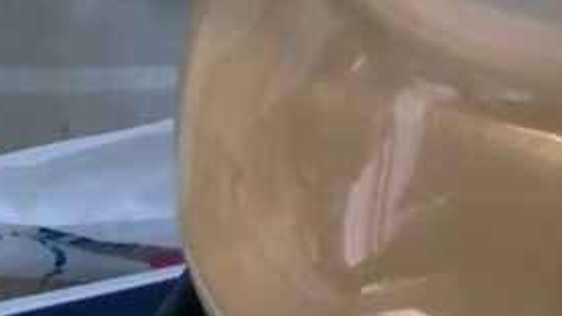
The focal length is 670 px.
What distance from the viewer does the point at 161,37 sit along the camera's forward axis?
274 millimetres

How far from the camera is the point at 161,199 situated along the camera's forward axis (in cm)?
17.8

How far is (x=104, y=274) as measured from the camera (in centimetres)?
20.6

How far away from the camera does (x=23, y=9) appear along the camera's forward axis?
0.805ft

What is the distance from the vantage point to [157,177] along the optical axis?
177 mm

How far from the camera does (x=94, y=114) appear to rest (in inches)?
9.75

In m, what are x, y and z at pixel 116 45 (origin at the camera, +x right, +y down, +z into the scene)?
(-0.059, -0.042, 0.261)

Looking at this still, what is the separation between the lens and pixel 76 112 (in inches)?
9.62

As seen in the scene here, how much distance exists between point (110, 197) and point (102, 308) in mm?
27

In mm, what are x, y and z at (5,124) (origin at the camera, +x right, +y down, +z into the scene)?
(-85, -11, 230)

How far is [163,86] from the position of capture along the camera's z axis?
0.268 metres

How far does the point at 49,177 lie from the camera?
0.160m

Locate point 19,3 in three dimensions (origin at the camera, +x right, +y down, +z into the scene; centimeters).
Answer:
(-8.6, -5.3, 24.5)
